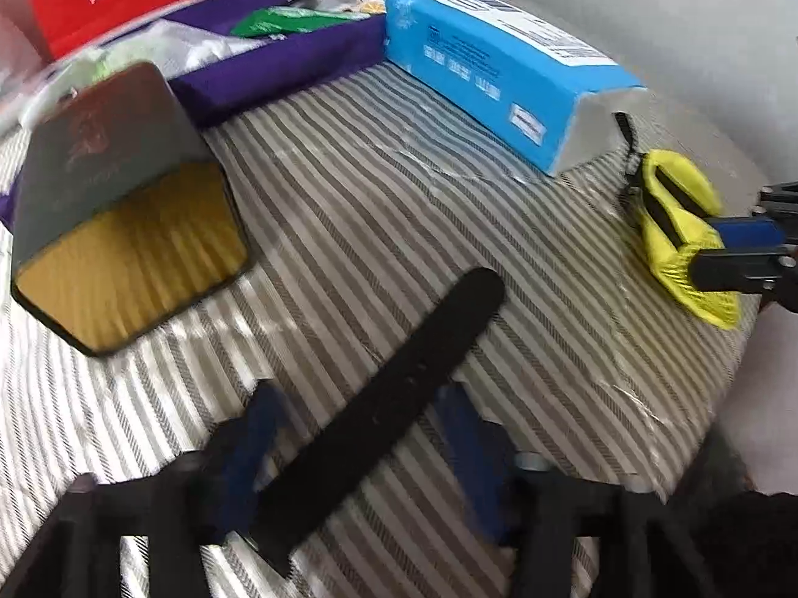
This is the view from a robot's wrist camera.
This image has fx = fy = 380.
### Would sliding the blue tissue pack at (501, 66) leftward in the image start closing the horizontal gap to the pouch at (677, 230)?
no

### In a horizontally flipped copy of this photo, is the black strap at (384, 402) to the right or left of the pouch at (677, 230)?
right

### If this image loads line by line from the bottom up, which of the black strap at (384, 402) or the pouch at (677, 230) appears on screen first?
the black strap

